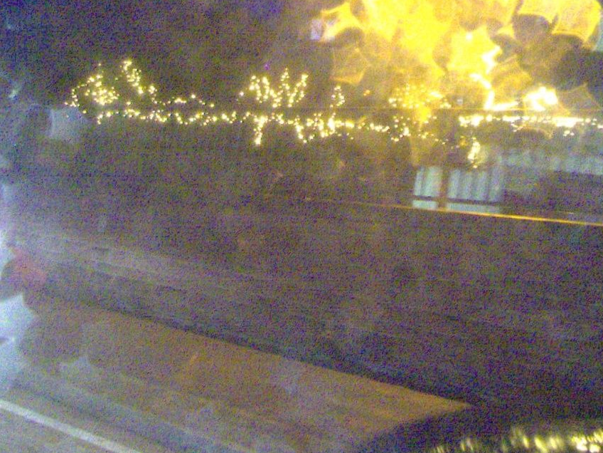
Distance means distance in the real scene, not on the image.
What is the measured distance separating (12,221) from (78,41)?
27780mm

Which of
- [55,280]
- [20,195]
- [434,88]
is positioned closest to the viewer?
[55,280]

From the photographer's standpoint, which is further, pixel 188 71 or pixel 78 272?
pixel 188 71

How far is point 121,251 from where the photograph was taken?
8961 millimetres

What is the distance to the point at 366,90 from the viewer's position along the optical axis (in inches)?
961

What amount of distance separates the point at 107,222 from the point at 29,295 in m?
1.53

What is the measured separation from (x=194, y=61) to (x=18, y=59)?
2322cm

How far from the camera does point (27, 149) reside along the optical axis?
10791 mm

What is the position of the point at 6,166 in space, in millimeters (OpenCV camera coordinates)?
(-4677, -911, 10877)

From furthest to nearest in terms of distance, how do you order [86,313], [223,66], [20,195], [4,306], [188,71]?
[223,66], [188,71], [20,195], [86,313], [4,306]

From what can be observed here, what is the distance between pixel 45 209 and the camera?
9942mm

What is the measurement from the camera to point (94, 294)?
911 cm

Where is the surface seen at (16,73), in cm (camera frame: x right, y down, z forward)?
(-1415, -728, 3413)

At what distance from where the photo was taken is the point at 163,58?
2099 centimetres

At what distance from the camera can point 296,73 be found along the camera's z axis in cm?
2006

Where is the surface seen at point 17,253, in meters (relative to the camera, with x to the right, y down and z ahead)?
(-4.23, 0.40, 10.26)

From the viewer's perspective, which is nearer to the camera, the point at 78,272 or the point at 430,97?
the point at 78,272

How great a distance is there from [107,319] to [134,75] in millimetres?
12854

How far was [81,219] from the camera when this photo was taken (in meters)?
9.42

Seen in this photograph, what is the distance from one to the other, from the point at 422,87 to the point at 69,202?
40.3 ft

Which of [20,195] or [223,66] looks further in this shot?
[223,66]

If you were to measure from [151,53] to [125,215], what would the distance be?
42.4 feet

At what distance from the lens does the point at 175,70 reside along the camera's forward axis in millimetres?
20909
